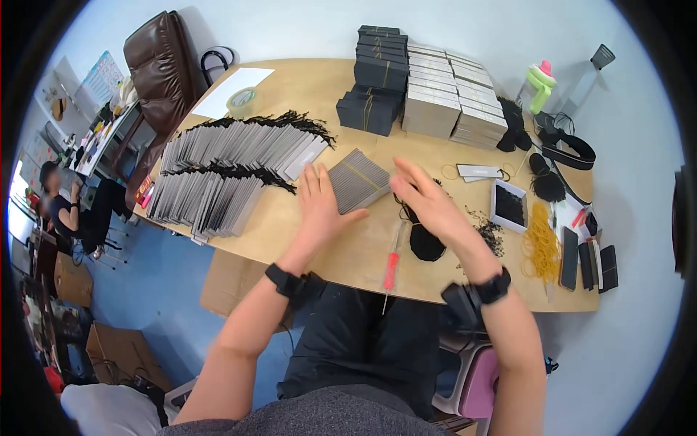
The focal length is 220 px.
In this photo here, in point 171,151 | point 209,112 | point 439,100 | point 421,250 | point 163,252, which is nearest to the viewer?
point 421,250

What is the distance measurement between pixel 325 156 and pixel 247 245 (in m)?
0.263

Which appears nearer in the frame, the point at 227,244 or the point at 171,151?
the point at 227,244

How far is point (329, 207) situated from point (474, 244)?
0.229 meters

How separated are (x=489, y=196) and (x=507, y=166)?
5.17 inches

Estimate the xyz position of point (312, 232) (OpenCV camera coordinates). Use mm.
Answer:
(-58, 15, 343)

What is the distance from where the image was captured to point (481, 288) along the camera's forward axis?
243mm

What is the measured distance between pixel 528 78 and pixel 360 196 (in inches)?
24.80

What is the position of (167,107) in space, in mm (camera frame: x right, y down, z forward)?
(-877, -556, 687)

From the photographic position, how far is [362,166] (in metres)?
0.433

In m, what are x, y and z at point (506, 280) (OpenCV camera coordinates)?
(0.200, 0.073, 0.227)

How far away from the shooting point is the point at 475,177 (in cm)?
46.1

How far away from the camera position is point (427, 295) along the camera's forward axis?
371 millimetres

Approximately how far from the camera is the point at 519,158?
0.484 metres

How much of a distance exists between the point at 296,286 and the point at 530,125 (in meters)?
0.872

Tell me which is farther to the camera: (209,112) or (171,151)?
(209,112)

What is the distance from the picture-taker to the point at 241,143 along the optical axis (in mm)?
483

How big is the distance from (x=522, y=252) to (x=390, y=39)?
2.178ft

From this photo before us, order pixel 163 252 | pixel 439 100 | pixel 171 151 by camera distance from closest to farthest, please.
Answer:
pixel 439 100
pixel 171 151
pixel 163 252

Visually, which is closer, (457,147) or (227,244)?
(227,244)

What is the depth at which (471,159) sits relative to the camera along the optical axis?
48.2cm

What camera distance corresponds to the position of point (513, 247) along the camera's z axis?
393mm

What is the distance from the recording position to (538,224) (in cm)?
39.4
